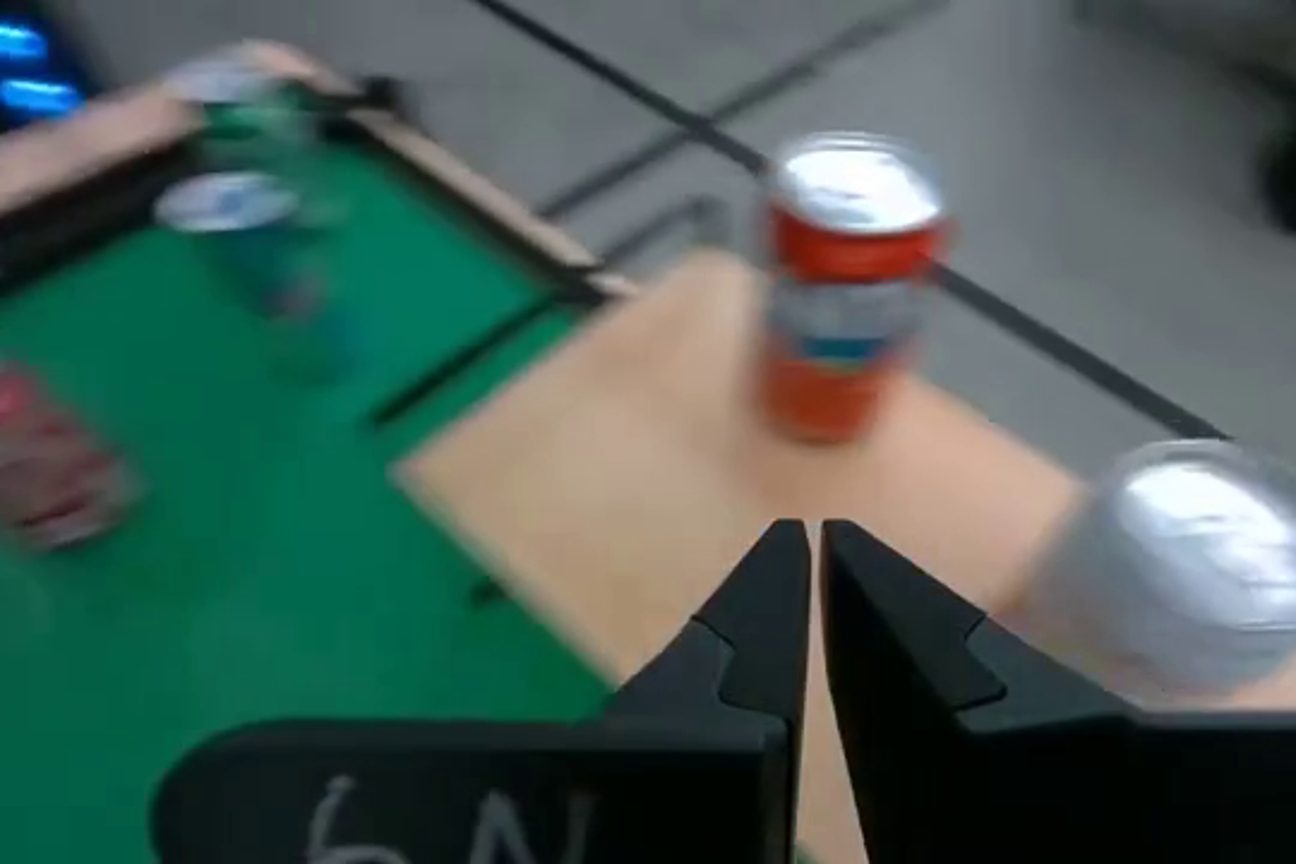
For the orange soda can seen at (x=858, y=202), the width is 54 millimeters.
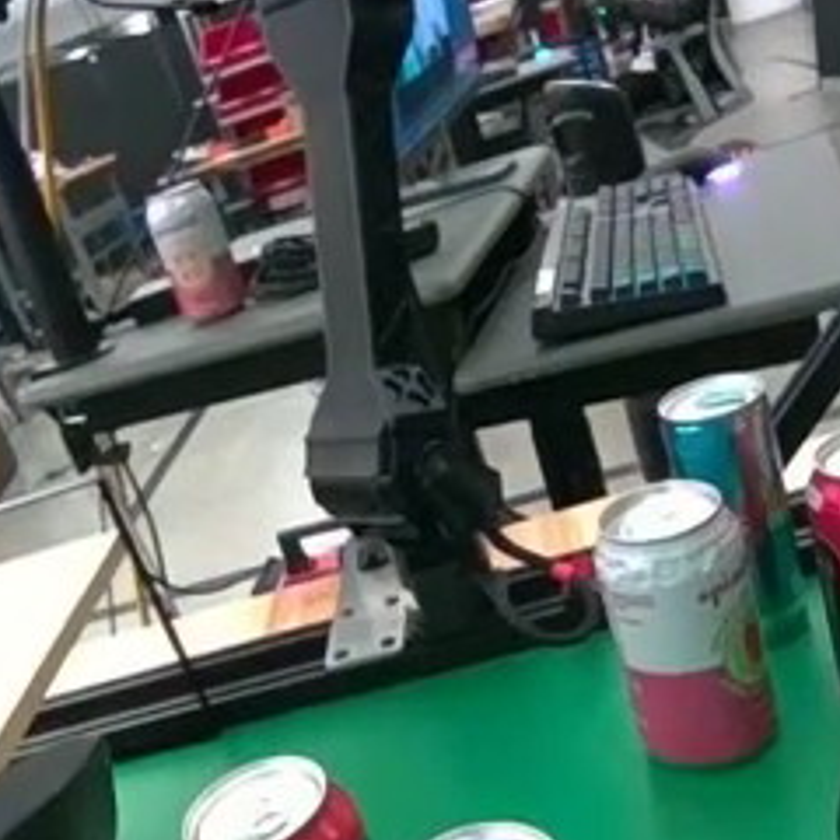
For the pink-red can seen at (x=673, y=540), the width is 62 millimeters.
